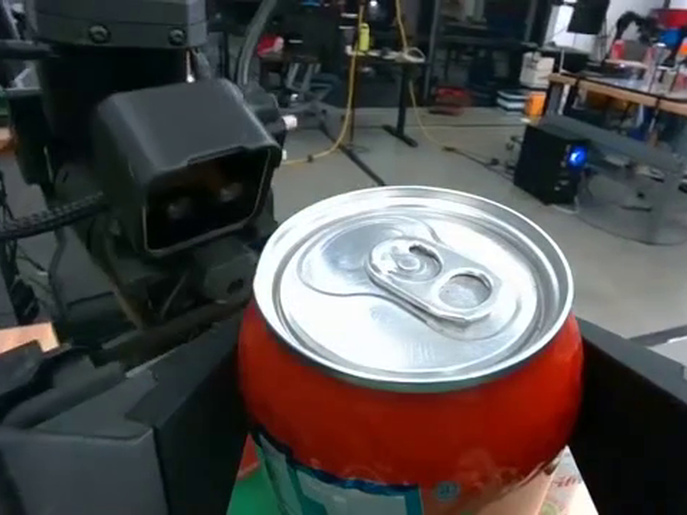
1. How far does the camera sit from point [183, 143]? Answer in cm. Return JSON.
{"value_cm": 14.2}
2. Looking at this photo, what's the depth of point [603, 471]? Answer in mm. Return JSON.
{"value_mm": 81}
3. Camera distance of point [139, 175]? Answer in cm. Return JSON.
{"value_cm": 13.6}
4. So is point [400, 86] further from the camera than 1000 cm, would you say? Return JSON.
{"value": false}
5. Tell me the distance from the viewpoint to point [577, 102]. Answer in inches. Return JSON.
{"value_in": 131.3}
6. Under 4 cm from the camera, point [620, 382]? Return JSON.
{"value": false}
